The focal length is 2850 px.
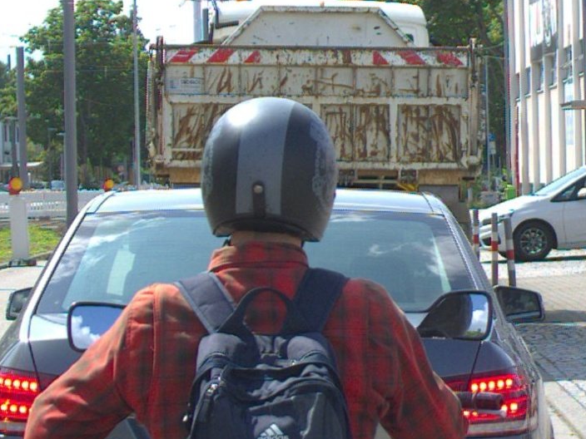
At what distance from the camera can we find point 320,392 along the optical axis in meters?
4.62

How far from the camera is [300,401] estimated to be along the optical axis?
465 centimetres

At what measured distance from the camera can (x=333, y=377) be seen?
4.74 meters

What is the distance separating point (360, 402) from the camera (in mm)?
4845

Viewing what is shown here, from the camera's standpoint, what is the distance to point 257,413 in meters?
4.65

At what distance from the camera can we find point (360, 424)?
15.5ft

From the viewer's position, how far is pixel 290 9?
27.0 meters

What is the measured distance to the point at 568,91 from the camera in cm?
7216
